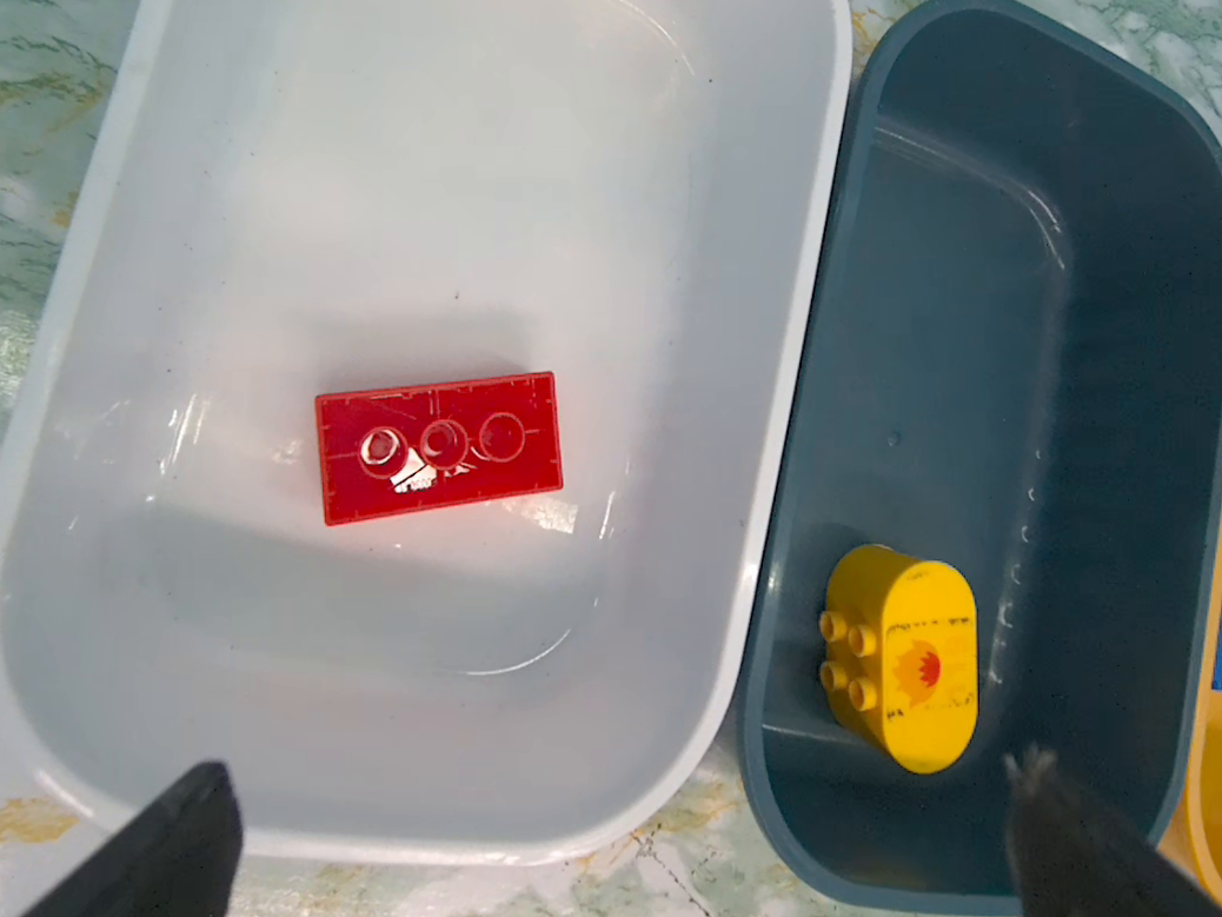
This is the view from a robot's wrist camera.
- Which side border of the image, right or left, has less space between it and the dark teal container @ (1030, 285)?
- Right
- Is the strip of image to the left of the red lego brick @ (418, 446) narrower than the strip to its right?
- Yes
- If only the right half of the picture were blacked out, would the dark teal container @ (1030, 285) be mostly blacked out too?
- Yes
